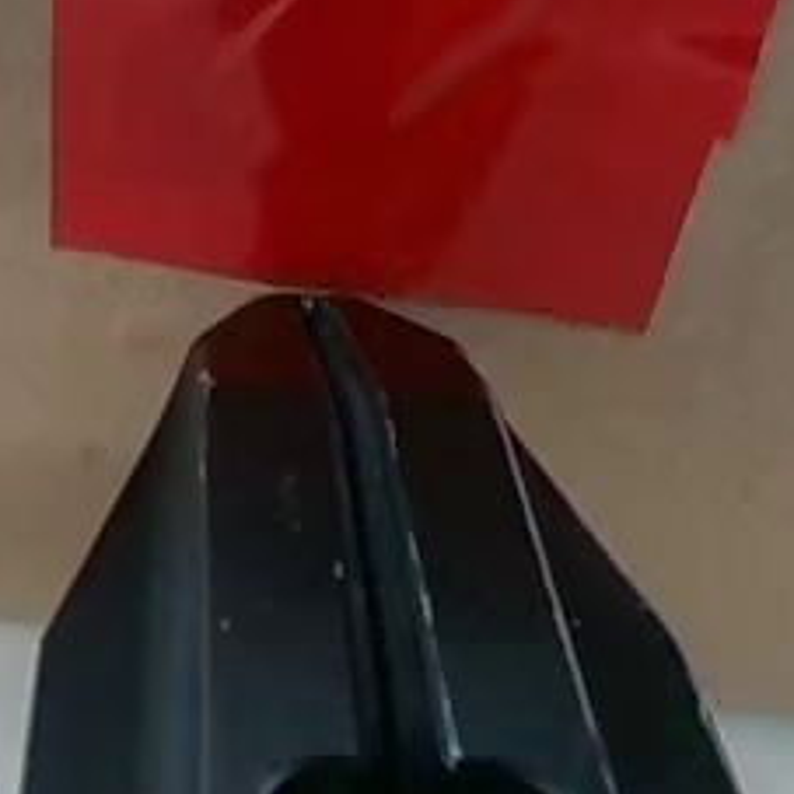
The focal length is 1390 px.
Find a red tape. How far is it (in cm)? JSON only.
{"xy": [414, 5], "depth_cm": 7.5}
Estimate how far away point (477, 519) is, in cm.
6.6
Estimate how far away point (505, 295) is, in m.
0.090
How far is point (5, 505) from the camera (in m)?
0.112
